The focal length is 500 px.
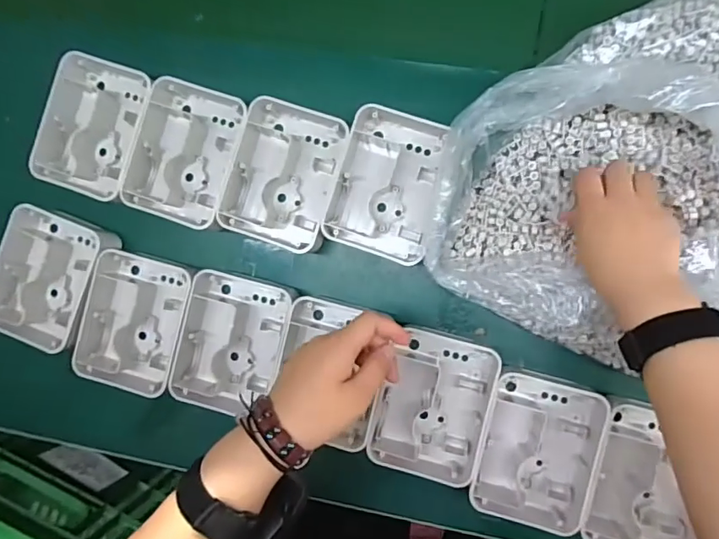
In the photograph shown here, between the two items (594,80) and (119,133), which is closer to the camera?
(594,80)

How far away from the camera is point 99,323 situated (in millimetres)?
506

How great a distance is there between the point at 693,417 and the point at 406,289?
0.856ft

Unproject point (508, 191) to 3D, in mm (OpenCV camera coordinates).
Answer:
(133, -70, 449)

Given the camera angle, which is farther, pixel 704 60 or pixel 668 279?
pixel 704 60

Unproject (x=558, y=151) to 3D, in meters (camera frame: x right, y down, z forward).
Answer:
(0.180, -0.107, 0.454)

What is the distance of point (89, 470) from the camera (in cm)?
60.6

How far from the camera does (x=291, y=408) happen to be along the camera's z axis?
333 mm

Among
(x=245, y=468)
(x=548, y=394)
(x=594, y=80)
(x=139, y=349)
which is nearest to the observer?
(x=245, y=468)

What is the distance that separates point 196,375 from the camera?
509 mm

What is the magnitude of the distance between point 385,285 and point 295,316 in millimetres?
94

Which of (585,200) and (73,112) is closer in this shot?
(585,200)

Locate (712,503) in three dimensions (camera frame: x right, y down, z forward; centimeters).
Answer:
(19.9, 13.1, 27.9)

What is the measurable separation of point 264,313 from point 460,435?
22.3 centimetres

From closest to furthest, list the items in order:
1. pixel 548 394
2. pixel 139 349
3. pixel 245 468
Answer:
pixel 245 468 < pixel 548 394 < pixel 139 349

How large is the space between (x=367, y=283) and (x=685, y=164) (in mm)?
299

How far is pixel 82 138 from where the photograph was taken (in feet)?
1.620

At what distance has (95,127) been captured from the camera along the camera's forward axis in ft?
1.655

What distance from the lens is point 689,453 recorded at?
0.970 feet

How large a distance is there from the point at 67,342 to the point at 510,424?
1.417 feet

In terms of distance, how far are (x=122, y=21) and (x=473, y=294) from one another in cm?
50.8

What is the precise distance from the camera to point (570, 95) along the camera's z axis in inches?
15.40

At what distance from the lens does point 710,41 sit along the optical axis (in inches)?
15.59
